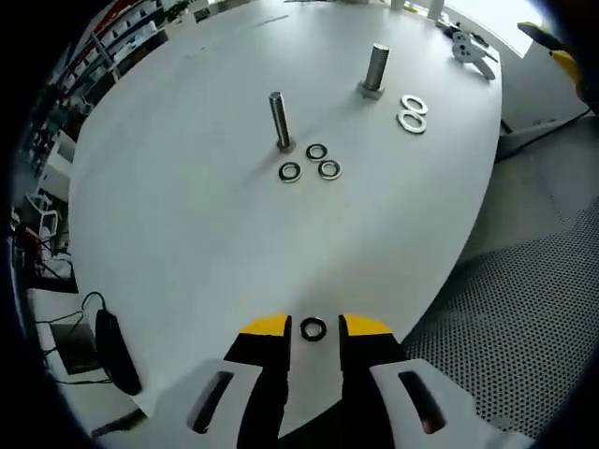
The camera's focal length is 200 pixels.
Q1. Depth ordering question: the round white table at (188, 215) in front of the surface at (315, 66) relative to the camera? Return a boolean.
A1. true

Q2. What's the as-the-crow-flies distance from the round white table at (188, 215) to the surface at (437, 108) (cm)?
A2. It comes to 31.4cm.

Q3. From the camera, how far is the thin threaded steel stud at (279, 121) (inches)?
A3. About 5.2in.

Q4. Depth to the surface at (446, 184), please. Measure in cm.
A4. Approximately 15.8cm.

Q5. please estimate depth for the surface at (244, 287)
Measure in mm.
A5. Close to 140mm.

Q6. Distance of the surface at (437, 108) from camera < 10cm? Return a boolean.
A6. false

